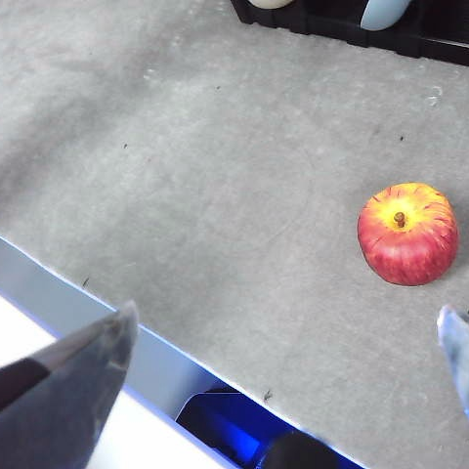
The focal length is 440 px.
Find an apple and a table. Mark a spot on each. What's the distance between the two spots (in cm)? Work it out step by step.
Apple: at (407, 233), depth ≈ 29.8 cm
Table: at (216, 195), depth ≈ 43.4 cm
Difference across the image ≈ 15.7 cm
Depth difference = 43.4 − 29.8 = 13.6 cm
Total distance = √(difference across the image² + depth difference²) = √(15.7² + 13.6²) = 20.8 cm
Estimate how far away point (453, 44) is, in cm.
40.3
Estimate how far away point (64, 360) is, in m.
0.094
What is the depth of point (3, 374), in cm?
8.7
